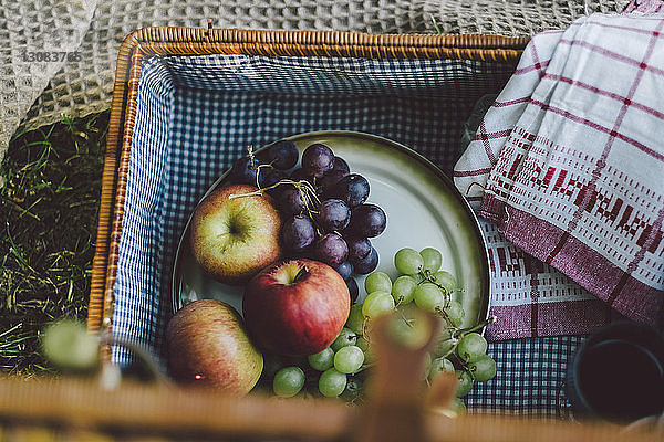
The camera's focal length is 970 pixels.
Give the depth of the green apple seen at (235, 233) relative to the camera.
71.4 centimetres
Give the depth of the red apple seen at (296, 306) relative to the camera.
65.0 centimetres
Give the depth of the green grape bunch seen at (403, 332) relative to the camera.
66.3 centimetres
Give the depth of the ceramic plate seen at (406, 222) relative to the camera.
76.5 centimetres
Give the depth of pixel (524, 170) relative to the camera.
72.0 centimetres
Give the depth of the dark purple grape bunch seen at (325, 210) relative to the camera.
69.6 centimetres
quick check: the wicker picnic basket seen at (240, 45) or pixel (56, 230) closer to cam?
The wicker picnic basket seen at (240, 45)
